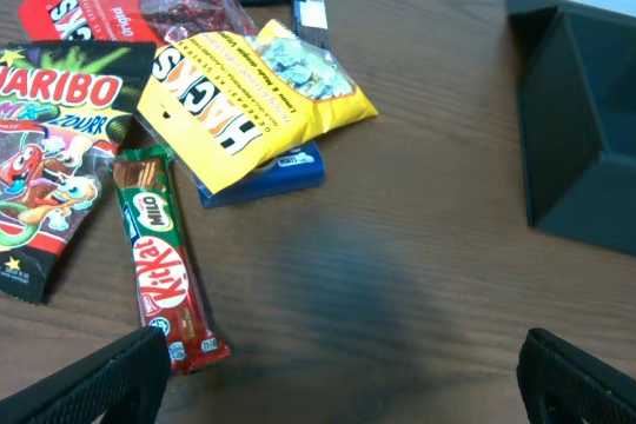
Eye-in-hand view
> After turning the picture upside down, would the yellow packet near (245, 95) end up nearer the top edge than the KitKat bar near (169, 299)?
no
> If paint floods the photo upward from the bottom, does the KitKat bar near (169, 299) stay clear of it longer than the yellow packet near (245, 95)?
no
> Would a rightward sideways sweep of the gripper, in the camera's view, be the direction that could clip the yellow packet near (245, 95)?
no
